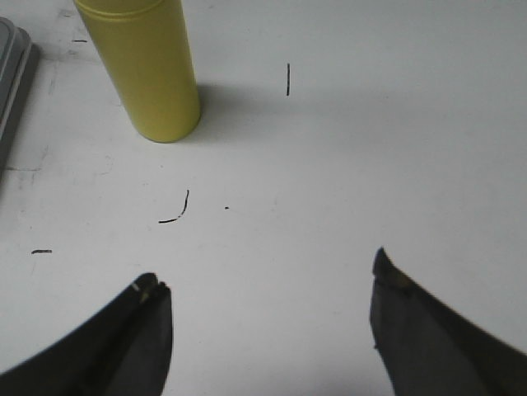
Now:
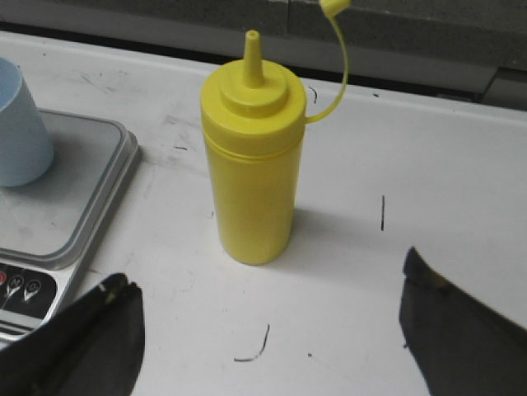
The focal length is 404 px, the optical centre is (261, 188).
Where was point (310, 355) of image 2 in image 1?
[227, 208]
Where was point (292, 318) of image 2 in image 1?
[209, 181]
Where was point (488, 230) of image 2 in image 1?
[382, 83]
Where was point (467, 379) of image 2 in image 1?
on the gripper
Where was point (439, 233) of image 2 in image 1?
[338, 91]
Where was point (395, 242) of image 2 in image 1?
[299, 105]
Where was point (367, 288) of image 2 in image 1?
[275, 147]
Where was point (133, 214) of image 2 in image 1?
[41, 111]
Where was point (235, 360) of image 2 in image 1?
[159, 222]
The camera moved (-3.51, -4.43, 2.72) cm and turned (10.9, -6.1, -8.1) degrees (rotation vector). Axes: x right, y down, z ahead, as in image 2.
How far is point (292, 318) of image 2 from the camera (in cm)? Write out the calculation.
In image 1: (209, 181)
Lens distortion: small
Corrected for the turn = (209, 181) rotated by (-10.9, 6.1, 8.1) degrees = (248, 254)
Shift in y = 254 - 318 = -64 px
Pixels from centre = 254 - 188 = 66 px
Depth = (focal length × move down - pixels from centre × move ahead) / shift = (404 × (-4.43) - 66 × 2.72) / (-64) = (-1789.72 - 179.52) / (-64) = -1969.24 / (-64) = 30.8 cm
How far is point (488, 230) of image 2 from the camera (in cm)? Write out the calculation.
In image 1: (382, 83)
Lens distortion: small
Corrected for the turn = (382, 83) rotated by (-10.9, 6.1, 8.1) degrees = (435, 181)
Shift in x = 435 - 488 = -53 px
Pixels from centre = 435 - 261 = 174 px
Depth = (focal length × move right - pixels from centre × move ahead) / shift = (404 × (-3.51) - 174 × 2.72) / (-53) = (-1418.04 - 473.28) / (-53) = -1891.32 / (-53) = 35.7 cm
